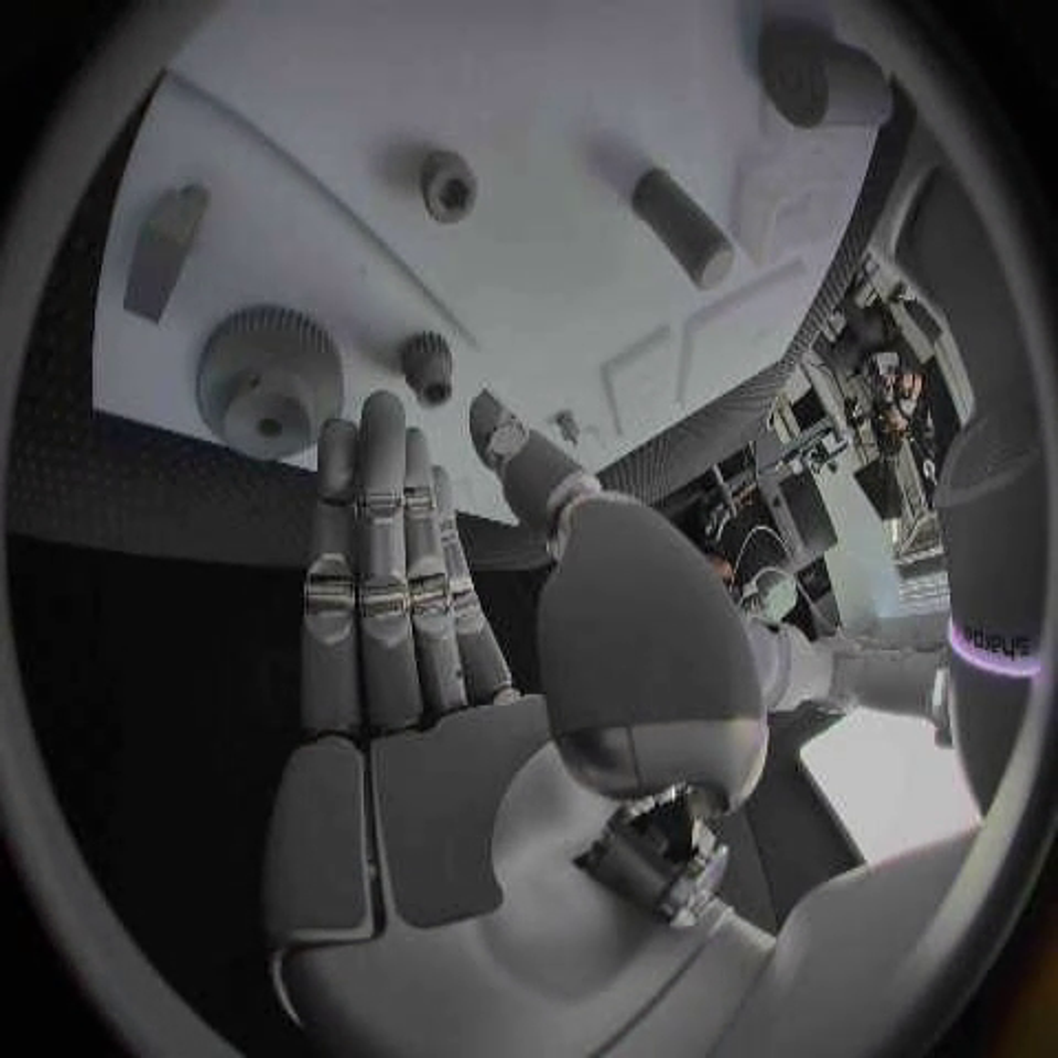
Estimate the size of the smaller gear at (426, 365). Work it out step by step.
Actual span ~ 2.6 cm
Endpoints: (426, 331), (426, 404)
Span in pixels = 404 - 331 = 73 px
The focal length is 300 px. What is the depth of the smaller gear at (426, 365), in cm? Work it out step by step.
Distance = focal length * actual span / span in pixels = 300 * 2.6 / 73 = 10.7 cm
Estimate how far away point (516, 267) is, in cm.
9.7
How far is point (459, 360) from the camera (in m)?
0.135
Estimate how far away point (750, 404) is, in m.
0.349
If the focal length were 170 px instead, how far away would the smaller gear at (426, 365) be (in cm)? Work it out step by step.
Distance = focal length * actual span / span in pixels = 170 * 2.6 / 73 = 6.1 cm
